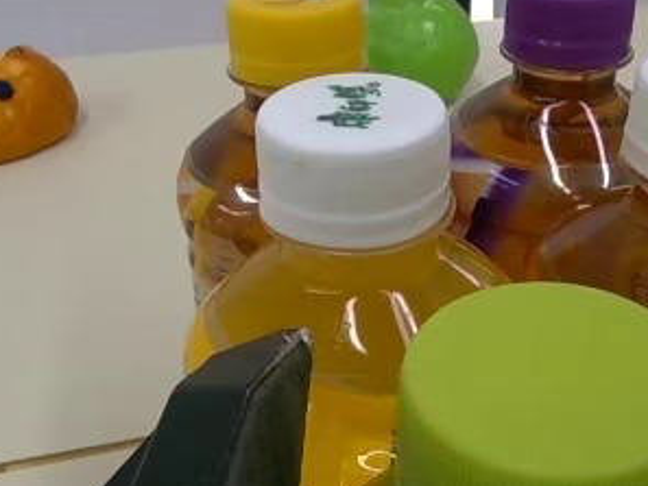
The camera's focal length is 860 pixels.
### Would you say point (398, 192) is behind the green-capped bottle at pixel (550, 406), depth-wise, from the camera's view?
yes

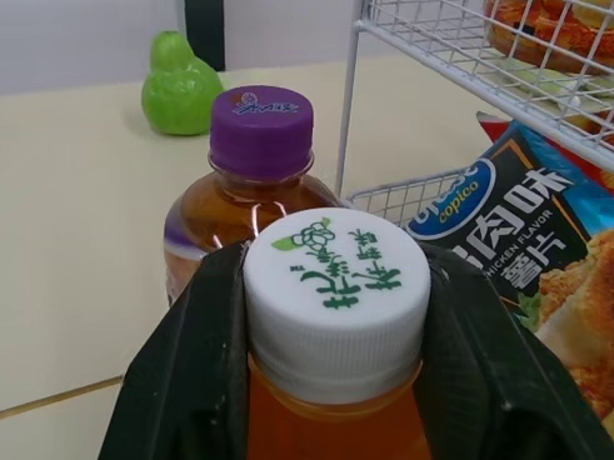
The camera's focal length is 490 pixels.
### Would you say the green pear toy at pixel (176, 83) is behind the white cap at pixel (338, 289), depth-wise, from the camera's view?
yes

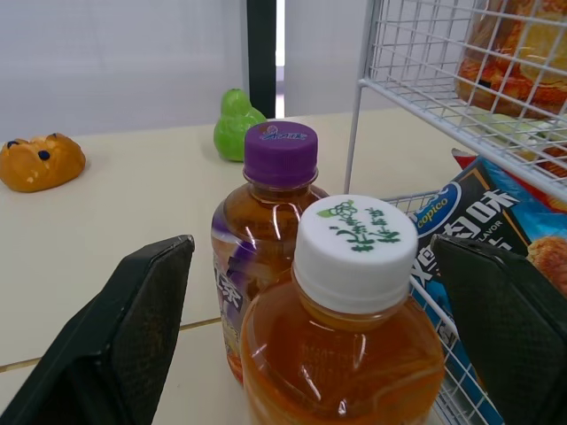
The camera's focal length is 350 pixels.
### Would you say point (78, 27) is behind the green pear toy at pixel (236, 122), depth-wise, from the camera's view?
yes

